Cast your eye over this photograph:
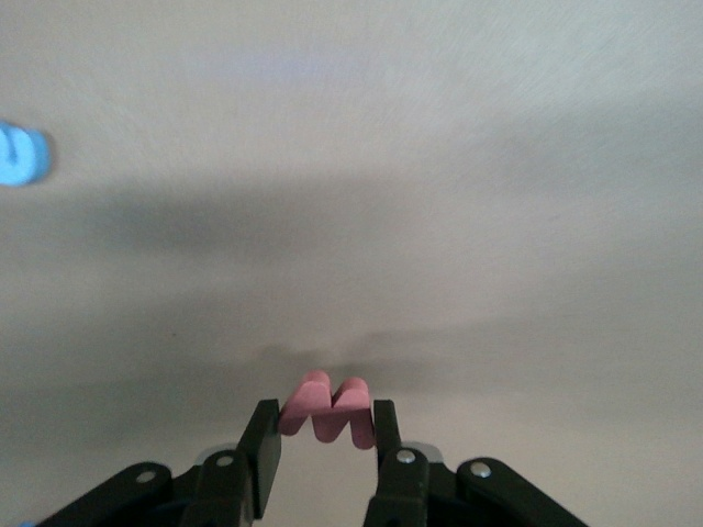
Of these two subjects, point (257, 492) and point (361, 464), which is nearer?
point (257, 492)

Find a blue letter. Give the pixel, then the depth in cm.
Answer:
(22, 154), 16.7 cm

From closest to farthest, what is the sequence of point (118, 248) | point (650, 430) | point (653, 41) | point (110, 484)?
point (110, 484) < point (653, 41) < point (118, 248) < point (650, 430)

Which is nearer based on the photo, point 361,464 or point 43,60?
point 43,60

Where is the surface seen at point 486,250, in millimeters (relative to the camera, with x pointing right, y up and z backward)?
(56, 6, -181)

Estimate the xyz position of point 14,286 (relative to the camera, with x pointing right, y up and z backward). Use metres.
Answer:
(-0.154, -0.009, -0.191)

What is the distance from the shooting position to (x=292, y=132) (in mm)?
170

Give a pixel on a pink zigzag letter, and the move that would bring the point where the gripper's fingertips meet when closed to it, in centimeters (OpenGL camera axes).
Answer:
[326,410], offset (0.1, 0.7, 1.0)

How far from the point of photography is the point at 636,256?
18.1 centimetres

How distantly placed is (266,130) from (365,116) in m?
0.040

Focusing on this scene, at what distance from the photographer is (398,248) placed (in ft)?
0.598

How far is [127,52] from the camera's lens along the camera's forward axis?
0.163 m

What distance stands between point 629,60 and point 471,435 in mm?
175

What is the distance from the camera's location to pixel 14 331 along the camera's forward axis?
0.646 ft

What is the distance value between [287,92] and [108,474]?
0.693ft

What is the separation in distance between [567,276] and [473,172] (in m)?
0.062

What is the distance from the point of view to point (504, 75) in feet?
0.532

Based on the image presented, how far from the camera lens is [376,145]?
0.171 meters

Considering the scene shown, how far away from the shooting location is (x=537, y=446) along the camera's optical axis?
8.22 inches
